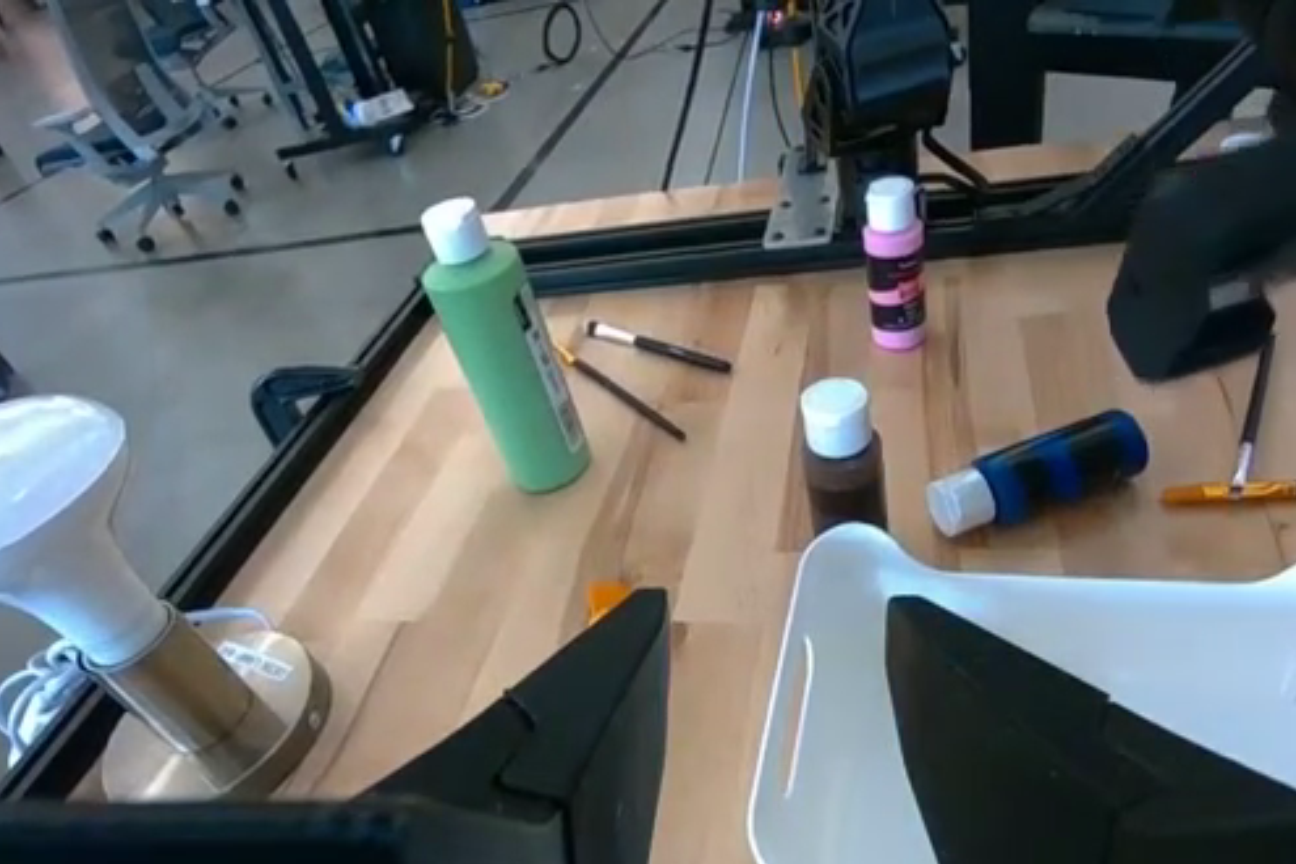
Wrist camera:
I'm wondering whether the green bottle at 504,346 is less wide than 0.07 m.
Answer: Yes
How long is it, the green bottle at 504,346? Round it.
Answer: 0.17 m
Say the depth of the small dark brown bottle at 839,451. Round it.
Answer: 0.34 m
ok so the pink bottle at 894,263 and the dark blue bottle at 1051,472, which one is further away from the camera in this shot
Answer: The pink bottle
